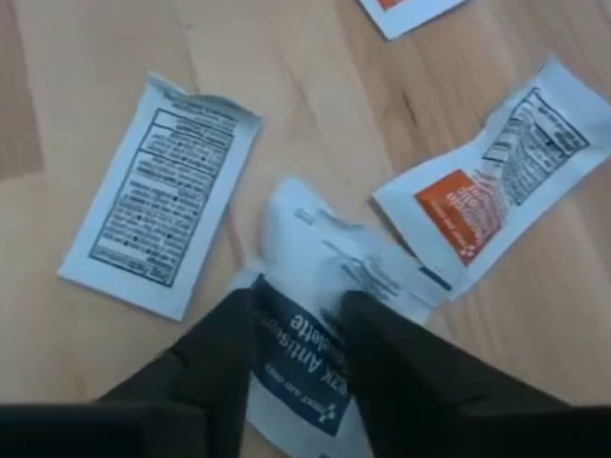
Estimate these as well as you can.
<question>From where this photo was taken, how far away is the spot at pixel (27, 82)? Measure in m.</question>
<answer>~0.077 m</answer>
<question>How far is the spot at pixel (451, 36) from where the picture was taken? Measure in m.</question>
<answer>~0.091 m</answer>
<question>How far back from the lens is the spot at pixel (177, 315)? Measure in m.</question>
<answer>~0.072 m</answer>
<question>What distance separates the spot at pixel (610, 297) from the camera? Measure in m.</question>
<answer>~0.088 m</answer>
